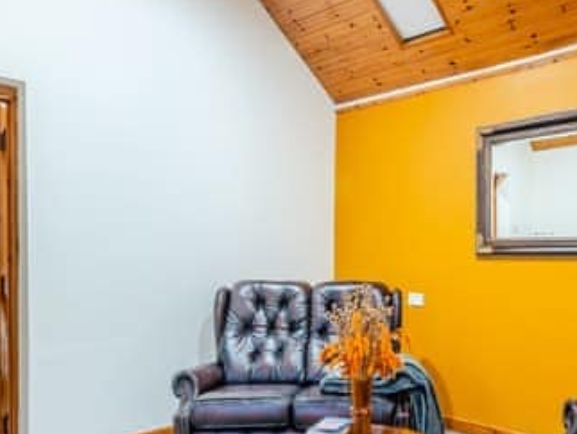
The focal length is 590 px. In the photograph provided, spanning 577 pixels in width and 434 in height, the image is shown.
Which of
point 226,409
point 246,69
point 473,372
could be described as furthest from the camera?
point 246,69

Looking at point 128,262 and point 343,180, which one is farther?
point 343,180

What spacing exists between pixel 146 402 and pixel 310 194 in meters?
2.23

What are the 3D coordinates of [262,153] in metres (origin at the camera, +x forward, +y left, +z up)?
(5.07, 0.18, 0.50)

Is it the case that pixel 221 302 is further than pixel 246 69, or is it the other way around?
pixel 246 69

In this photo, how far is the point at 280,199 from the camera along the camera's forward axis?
5.15 meters

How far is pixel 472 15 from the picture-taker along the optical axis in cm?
399

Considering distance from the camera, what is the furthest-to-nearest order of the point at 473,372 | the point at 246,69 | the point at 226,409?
the point at 246,69
the point at 473,372
the point at 226,409

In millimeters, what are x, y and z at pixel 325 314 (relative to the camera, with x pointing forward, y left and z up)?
(4097, -264, -685)

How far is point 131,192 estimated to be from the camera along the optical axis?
4300mm

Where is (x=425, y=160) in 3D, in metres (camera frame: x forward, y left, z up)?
(4.69, -1.10, 0.44)

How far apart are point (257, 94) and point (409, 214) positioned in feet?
5.15

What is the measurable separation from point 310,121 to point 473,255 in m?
1.98

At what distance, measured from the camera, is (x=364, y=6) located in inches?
176

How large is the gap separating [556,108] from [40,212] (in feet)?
10.9

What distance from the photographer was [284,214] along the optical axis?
5.16m

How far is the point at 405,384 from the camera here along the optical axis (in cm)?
342

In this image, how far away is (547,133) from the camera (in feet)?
12.7

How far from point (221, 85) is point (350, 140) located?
1.24 meters

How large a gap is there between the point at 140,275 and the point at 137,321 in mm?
323

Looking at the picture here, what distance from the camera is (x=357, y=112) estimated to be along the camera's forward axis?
17.6 feet

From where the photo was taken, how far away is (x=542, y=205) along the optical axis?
12.7 ft
